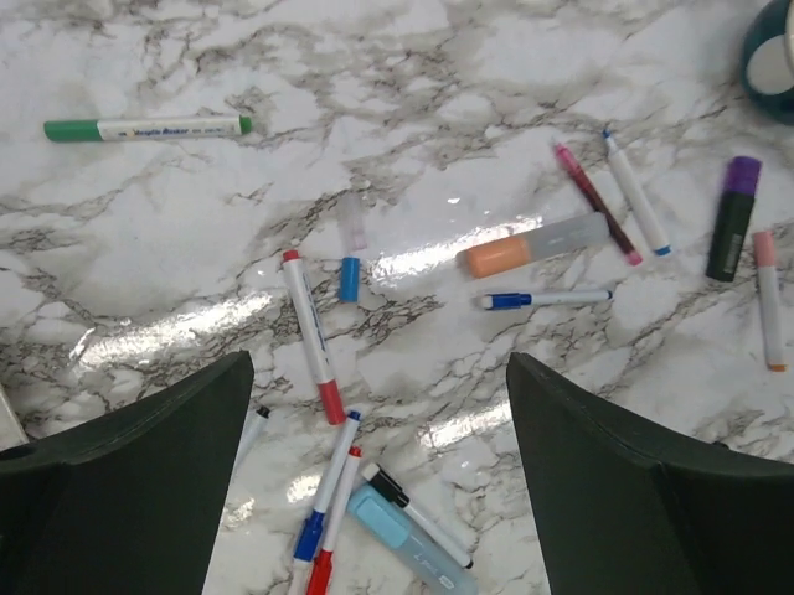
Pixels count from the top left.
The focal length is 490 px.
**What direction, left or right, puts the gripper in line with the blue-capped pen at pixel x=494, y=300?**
Pretty sure it's right.

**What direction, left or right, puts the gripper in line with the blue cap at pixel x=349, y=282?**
Pretty sure it's left.

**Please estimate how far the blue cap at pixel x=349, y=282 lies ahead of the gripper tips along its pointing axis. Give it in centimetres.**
About 14.6 centimetres.

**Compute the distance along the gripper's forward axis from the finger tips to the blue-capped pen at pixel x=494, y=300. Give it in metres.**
Approximately 0.148 metres.

